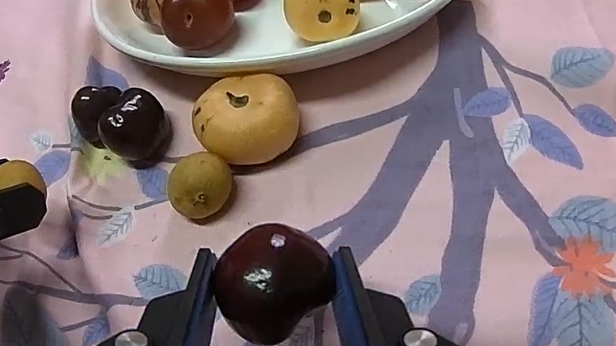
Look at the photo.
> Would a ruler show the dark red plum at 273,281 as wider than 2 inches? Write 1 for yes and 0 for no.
0
